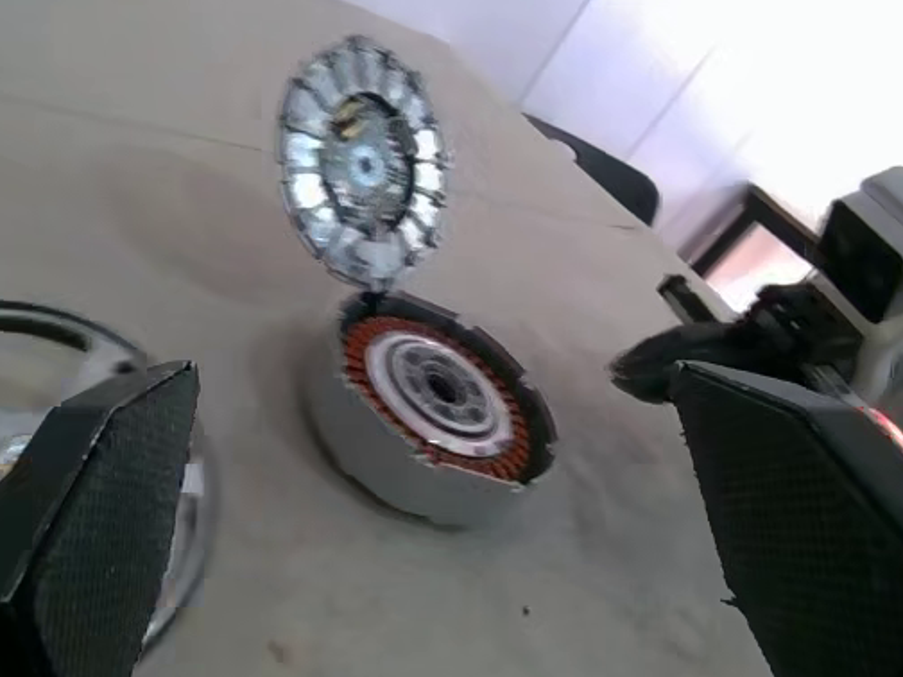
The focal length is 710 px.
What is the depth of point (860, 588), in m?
0.064
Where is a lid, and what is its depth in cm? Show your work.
Position in the image: (362, 154)
Edges: (322, 53), (399, 276)
Apparent size = sqrt((399 - 322)**2 + (276 - 53)**2) = 236 px
Actual size ~ 8.6 cm
Depth = focal length * actual size / apparent size = 710 * 8.6 / 236 = 25.9 cm
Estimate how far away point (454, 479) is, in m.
0.214
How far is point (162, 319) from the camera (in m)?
0.234
